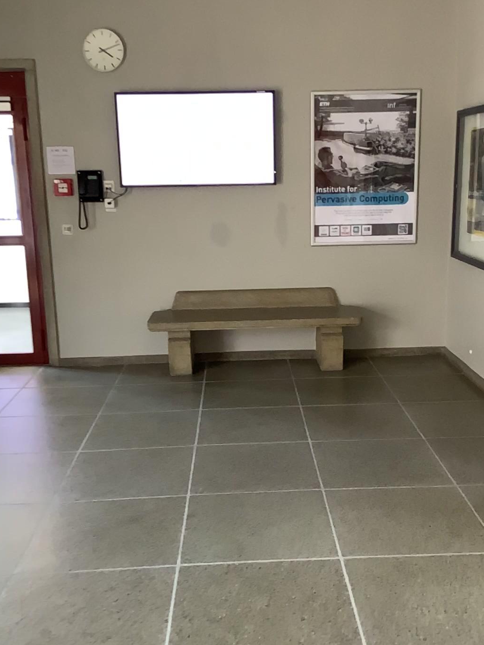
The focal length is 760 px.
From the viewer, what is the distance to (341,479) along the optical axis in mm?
3938

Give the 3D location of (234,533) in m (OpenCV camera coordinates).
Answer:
(-0.03, 0.95, 3.42)

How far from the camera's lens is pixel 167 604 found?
9.50ft

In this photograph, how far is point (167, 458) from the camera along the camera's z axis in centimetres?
430

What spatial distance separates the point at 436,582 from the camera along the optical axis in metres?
2.96

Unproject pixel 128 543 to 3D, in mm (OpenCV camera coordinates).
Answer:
(-500, 978, 3366)

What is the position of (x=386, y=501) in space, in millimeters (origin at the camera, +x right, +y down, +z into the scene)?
(707, 871, 3674)

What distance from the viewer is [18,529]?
353 centimetres

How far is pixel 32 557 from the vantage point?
3.28 m

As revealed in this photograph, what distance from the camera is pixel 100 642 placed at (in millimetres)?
2682

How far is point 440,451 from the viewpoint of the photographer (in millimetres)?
4254

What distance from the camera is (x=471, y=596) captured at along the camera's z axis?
9.36 ft
